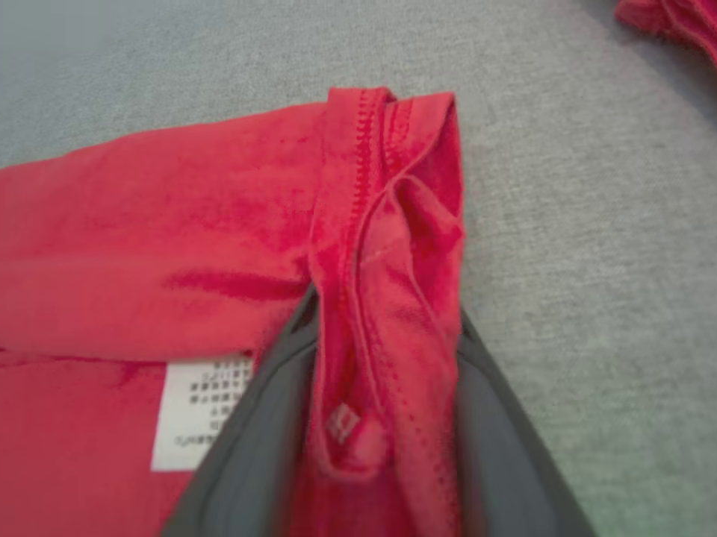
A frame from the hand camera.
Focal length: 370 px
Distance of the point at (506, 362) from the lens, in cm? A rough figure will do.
About 8 cm

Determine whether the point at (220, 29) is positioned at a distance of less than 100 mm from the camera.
No

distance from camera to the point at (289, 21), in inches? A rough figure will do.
About 7 in

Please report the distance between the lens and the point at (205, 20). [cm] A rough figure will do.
About 20 cm

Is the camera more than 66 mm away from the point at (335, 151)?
Yes

